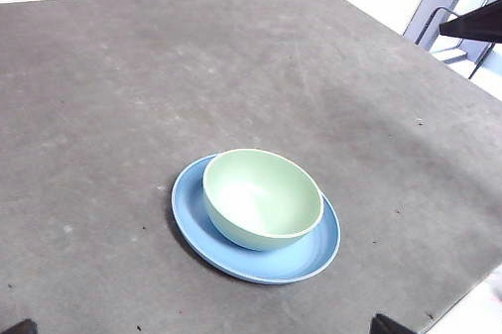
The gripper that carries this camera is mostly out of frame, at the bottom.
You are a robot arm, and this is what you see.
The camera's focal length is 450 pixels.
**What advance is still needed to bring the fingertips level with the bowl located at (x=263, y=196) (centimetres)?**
~42.0 centimetres

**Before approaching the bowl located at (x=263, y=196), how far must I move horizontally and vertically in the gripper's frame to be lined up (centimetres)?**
6.9 centimetres right, then 9.3 centimetres down

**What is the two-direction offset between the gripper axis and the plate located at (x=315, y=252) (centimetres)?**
12.3 centimetres right, then 13.9 centimetres down

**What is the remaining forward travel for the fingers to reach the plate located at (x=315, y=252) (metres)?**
~0.359 metres

